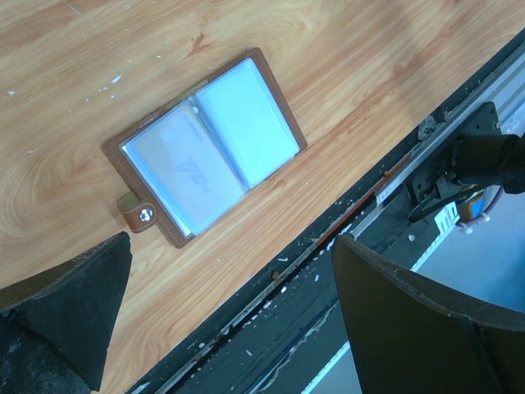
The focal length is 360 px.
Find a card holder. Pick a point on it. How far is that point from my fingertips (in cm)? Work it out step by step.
Where the fingertips would meet: pixel (231, 242), depth ~ 14.9 cm
Card holder: pixel (190, 158), depth ~ 28.7 cm
Forward = object depth - fingertip depth = 28.7 - 14.9 = 13.8 cm
Right of the fingertips ~ -3.4 cm
Down from the fingertips ~ -5.2 cm
Distance = sqrt(forward**2 + right**2 + down**2) = sqrt(13.8**2 + (-3.4)**2 + (-5.2)**2) = 15.1 cm
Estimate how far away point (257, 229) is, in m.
0.340
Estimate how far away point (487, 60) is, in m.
0.488
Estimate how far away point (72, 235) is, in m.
0.263
